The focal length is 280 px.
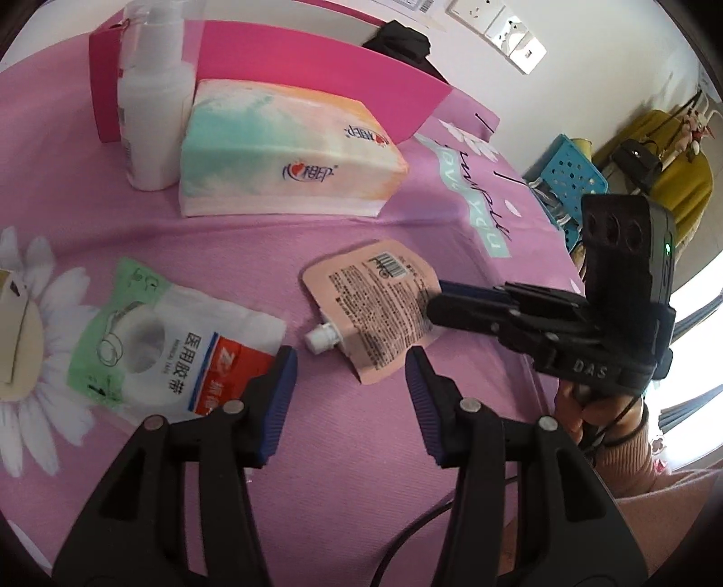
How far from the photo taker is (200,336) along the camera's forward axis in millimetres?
103

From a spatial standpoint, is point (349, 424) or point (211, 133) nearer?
point (211, 133)

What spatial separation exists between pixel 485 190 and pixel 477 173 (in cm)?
3.3

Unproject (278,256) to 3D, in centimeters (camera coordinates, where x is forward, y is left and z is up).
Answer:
(14.9, 4.0, 1.7)

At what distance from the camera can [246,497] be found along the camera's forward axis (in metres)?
0.05

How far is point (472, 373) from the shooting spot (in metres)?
0.17

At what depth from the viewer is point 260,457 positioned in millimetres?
62

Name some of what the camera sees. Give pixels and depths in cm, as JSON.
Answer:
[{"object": "open pink box", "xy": [316, 76], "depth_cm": 15.2}, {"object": "blue basket", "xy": [569, 176], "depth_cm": 58.3}, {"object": "pastel tissue pack", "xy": [280, 149], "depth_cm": 11.6}, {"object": "white pump bottle", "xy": [149, 104], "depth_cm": 8.4}, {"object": "green-and-white medical tape packet", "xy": [171, 342], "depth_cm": 9.5}, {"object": "peach spout pouch", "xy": [374, 297], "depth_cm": 15.0}]

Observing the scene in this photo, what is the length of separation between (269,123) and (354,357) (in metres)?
0.12

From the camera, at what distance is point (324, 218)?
0.17 meters

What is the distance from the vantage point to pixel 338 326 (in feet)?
0.45

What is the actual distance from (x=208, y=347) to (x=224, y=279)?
0.130 ft

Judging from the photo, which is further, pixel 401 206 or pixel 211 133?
pixel 401 206

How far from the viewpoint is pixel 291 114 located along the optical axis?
0.12 m

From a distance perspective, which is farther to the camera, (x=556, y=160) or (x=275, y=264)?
(x=556, y=160)

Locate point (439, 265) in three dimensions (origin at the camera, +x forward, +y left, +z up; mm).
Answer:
(206, -68, 16)

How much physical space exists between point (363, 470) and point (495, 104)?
0.65 m

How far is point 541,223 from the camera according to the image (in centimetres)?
37.0
